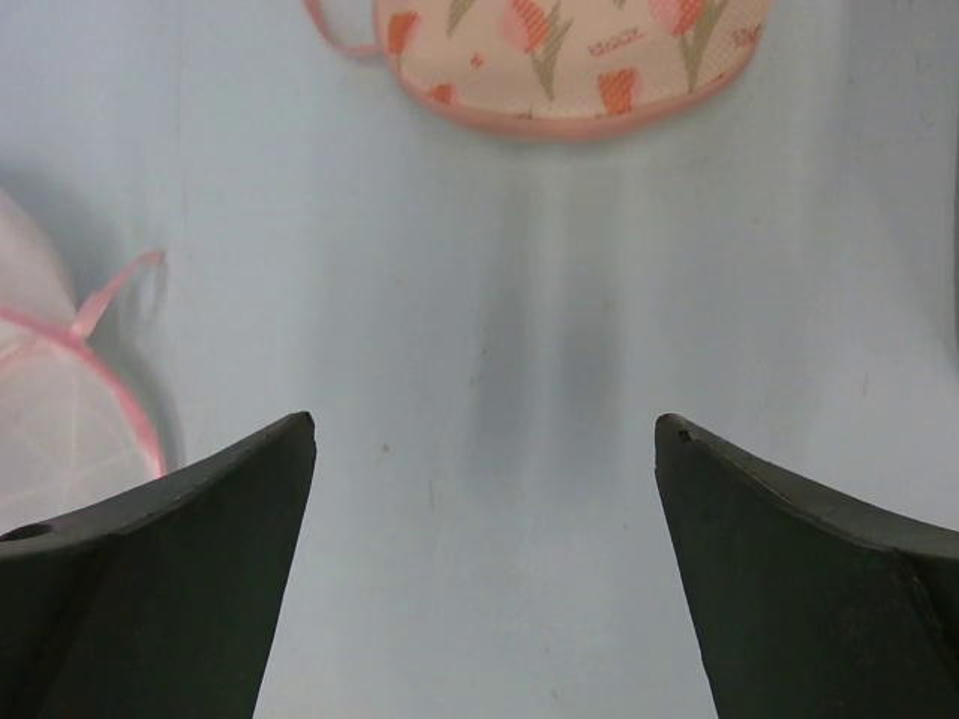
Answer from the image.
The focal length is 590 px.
Relative to the hand, does the bag at (520, 68) fall on the left or right? right
I need to center on the pink strap at (95, 306). Shift left or right? left
Please estimate how far the bag at (520, 68) lies ahead of the gripper tips along its pointing axis. Measure in centimetres. Roughly is fine. Just the number. 18
